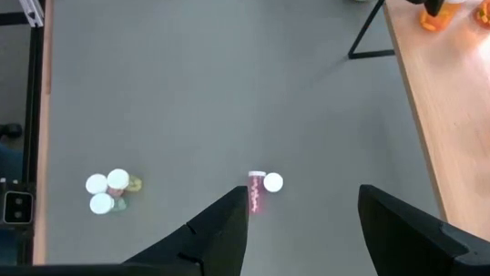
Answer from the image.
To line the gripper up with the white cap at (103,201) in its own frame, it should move 24 cm to the left and 14 cm down.
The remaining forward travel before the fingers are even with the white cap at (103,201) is 24 cm.
